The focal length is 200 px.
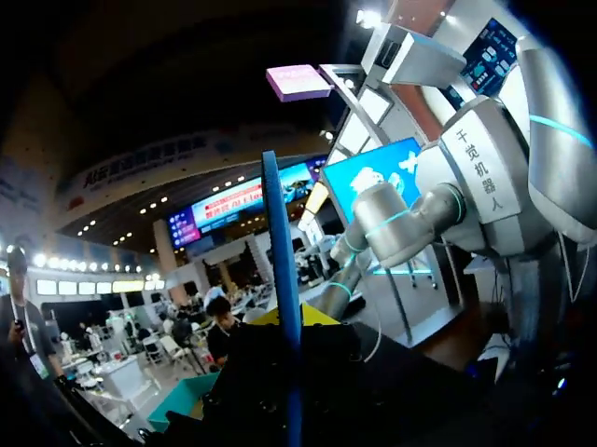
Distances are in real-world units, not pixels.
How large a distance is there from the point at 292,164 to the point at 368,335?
6544 millimetres

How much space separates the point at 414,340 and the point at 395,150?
70.16 inches

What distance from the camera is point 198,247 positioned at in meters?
6.318

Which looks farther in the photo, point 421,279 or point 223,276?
point 223,276

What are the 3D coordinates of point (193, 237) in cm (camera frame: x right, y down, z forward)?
(-367.9, 31.8, 634.8)

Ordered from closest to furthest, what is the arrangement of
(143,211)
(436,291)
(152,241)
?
(436,291) < (143,211) < (152,241)

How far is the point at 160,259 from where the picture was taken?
577.5 centimetres

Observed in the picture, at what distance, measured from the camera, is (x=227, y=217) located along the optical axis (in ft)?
21.529

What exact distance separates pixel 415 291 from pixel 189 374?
12.944ft

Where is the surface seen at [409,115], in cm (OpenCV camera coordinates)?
(154.7, -155.3, 208.3)

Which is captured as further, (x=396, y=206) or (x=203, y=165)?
(x=203, y=165)

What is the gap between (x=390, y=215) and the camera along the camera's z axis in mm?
368

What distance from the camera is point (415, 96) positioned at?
1772 millimetres

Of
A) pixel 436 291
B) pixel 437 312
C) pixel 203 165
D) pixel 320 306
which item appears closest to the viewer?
pixel 320 306

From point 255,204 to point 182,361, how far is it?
5359 mm

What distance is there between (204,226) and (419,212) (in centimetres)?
700.0

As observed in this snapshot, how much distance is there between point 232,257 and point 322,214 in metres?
3.346

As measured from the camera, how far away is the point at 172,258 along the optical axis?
5.948 metres

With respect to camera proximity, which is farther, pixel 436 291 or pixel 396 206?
pixel 436 291

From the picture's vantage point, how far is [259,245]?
6479mm

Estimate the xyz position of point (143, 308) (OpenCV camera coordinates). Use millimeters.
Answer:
(-4327, 2272, 3952)

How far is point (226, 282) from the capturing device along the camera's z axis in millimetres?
6180

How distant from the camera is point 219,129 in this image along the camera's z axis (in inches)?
200.75
